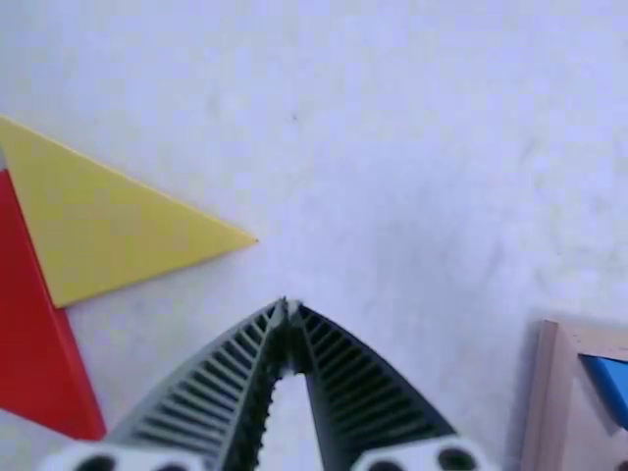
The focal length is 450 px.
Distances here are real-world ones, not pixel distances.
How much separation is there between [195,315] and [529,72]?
0.139 meters

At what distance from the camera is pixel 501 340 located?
15.5 centimetres

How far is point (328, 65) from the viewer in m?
0.148

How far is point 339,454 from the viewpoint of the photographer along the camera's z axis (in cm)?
8.5

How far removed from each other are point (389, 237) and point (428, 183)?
0.075ft

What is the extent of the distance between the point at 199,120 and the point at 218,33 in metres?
0.029

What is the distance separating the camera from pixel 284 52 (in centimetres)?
14.7

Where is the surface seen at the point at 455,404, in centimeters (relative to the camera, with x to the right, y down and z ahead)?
(5.3, 6.0, 15.5)

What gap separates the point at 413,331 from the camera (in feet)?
0.501

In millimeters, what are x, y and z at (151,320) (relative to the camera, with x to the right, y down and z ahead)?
(-49, 29, 145)

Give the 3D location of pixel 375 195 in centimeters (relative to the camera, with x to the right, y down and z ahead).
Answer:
(2.4, -1.2, 15.0)

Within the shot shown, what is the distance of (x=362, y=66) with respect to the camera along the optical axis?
0.149 meters

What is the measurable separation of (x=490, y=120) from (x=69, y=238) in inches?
5.56

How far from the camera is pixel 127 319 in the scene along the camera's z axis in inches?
5.68

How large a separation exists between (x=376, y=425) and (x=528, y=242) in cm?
9.7

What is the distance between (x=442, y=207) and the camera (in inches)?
6.00

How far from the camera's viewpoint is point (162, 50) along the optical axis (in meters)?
0.145

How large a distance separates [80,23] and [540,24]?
0.152m
